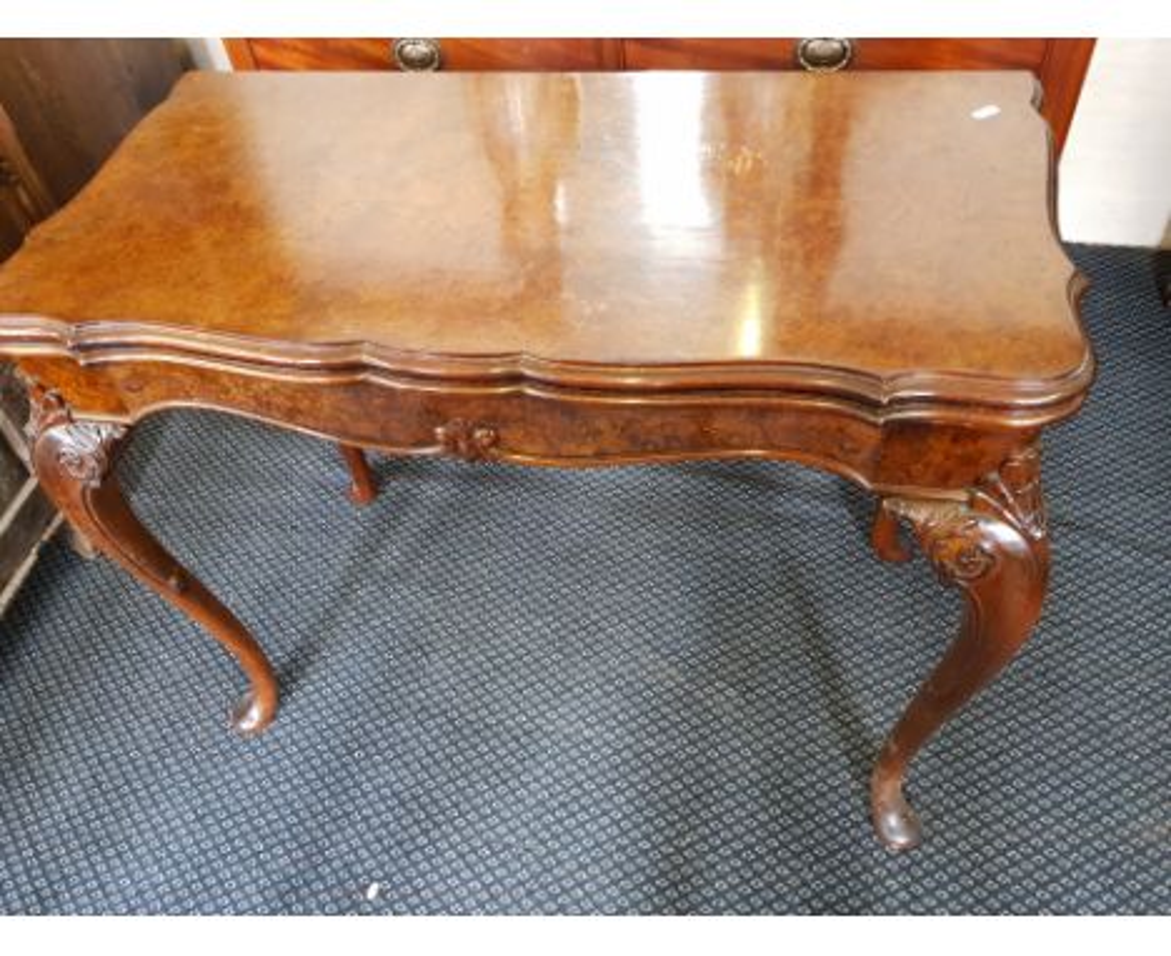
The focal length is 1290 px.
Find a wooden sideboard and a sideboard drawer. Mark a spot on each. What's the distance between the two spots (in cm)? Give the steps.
Wooden sideboard: pixel (691, 53), depth ≈ 151.6 cm
Sideboard drawer: pixel (846, 58), depth ≈ 148.4 cm
Gap across the image ≈ 17.6 cm
Depth gap = 151.6 - 148.4 = 3.2 cm
Total distance = sqrt(gap across the image^2 + depth gap^2) = sqrt(17.6^2 + 3.2^2) = 17.9 cm
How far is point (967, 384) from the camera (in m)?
0.96
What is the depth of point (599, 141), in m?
1.18
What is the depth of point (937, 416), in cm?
96.9
